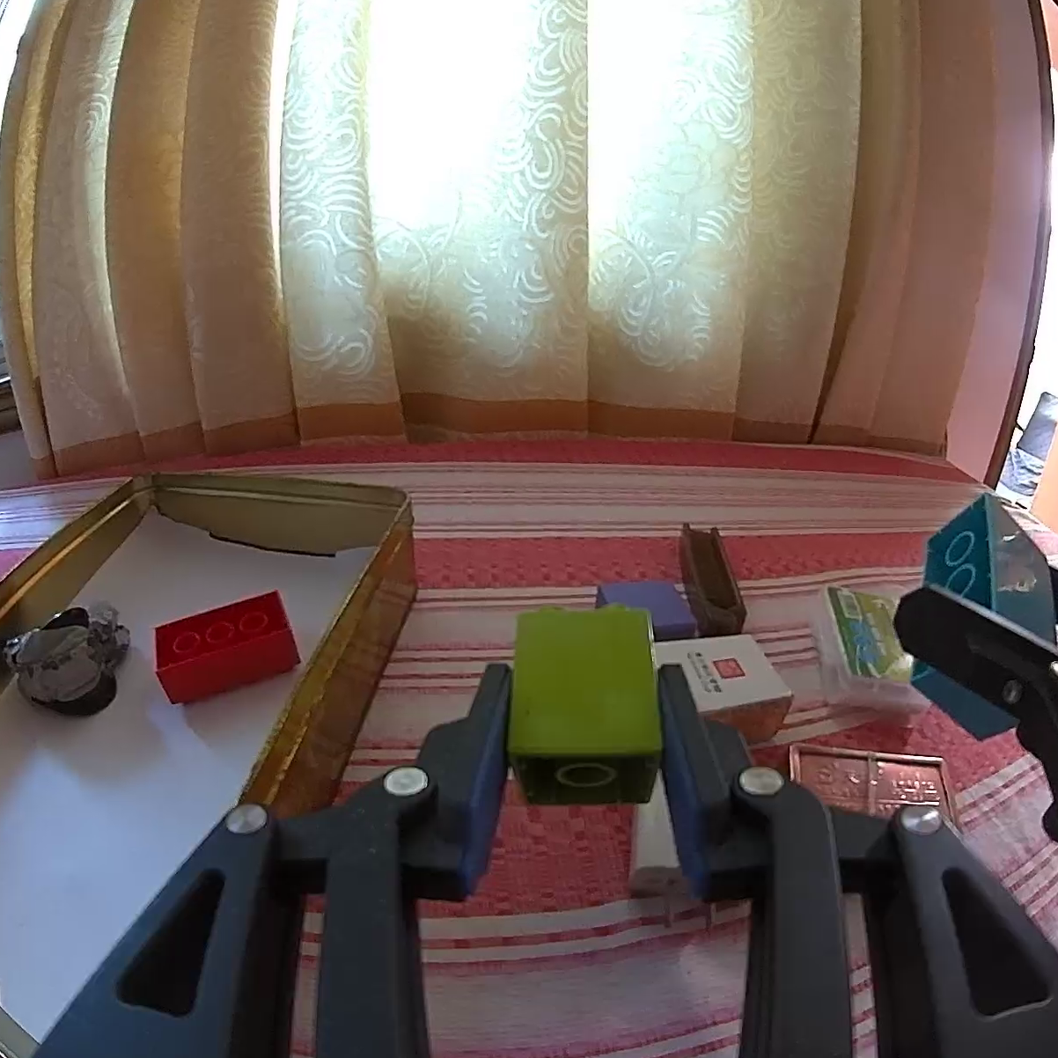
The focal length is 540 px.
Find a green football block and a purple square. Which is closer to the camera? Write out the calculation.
Green football block: at (585, 722), depth: about 10.4 cm
Purple square: at (673, 623), depth: about 23.9 cm
Compare the depths: 10.4 < 23.9
Answer: green football block
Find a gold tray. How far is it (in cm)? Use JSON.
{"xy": [301, 516], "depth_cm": 26.5}
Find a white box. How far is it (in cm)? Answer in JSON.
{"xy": [737, 686], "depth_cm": 19.8}
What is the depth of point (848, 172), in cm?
37.7
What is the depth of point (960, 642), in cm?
10.1
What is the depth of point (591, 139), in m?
0.341
